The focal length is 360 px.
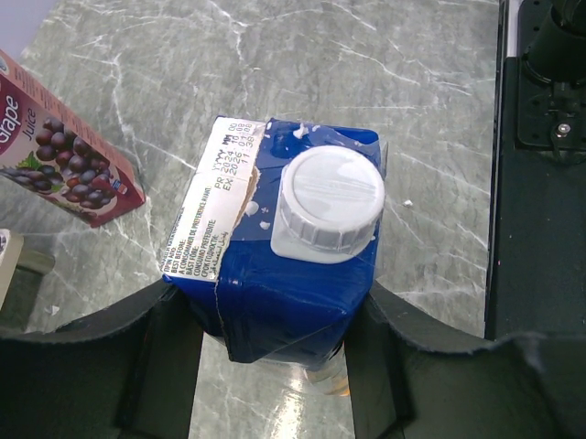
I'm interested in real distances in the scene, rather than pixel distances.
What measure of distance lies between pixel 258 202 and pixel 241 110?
1.174 ft

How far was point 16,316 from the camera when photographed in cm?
38.5

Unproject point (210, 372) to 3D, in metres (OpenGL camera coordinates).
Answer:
(-0.074, -0.136, -0.322)

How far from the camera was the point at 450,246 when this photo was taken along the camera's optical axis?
1.059ft

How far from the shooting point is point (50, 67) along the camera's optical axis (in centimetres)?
55.0

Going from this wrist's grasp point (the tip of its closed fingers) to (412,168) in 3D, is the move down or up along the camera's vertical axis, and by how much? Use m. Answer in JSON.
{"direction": "up", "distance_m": 0.071}

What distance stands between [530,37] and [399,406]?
18.10 inches

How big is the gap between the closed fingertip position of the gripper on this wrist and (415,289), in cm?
20.6

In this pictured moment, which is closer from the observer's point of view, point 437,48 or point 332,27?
point 437,48

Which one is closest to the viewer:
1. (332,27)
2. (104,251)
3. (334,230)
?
(334,230)

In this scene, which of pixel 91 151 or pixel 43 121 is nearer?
pixel 43 121

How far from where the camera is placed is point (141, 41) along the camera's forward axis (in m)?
0.53

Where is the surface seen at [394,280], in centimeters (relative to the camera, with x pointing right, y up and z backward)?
(9.2, -5.3, -32.1)

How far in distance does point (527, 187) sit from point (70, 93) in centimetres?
59.1

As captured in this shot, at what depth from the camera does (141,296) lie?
0.10 meters

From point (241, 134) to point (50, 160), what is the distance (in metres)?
0.27

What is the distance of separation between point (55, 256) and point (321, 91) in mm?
363

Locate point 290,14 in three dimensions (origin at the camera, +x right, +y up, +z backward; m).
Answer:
(-0.002, 0.285, -0.488)

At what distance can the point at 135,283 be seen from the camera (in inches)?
14.68

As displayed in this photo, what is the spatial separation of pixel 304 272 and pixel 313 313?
0.036 ft

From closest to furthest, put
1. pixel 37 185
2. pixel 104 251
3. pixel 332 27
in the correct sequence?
pixel 37 185 < pixel 104 251 < pixel 332 27

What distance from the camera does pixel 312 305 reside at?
9.3 cm

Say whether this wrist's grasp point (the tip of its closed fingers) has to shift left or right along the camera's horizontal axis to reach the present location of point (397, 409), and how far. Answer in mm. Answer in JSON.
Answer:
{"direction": "right", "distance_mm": 26}

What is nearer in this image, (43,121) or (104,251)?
(43,121)

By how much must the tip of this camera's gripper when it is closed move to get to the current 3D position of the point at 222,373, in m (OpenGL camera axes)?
(-0.056, -0.118, -0.170)

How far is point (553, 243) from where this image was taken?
0.992ft

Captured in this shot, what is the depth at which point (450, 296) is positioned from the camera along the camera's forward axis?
0.31 metres
